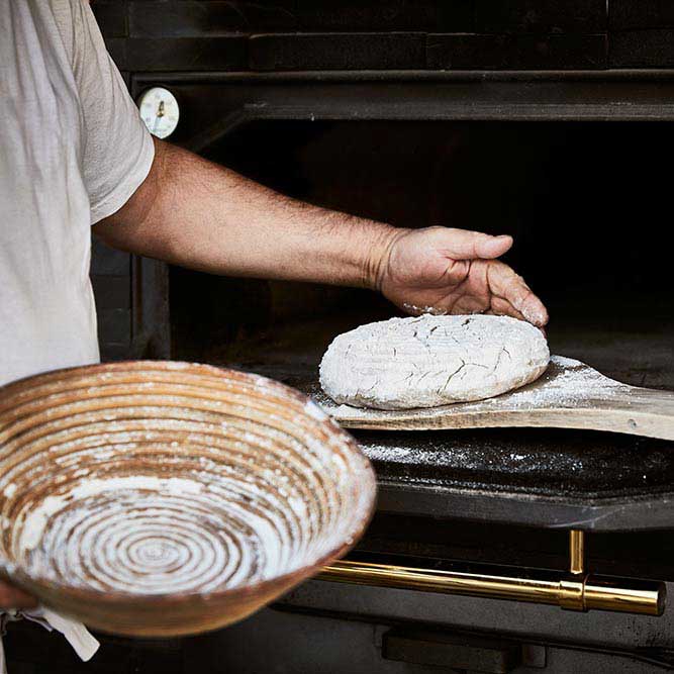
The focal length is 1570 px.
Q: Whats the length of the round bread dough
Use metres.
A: around 0.24m
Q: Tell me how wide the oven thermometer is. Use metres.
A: Maybe 0.06m.
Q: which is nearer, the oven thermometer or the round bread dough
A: The round bread dough is nearer the lens.
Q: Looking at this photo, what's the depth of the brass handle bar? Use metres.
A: Its depth is about 1.59m.
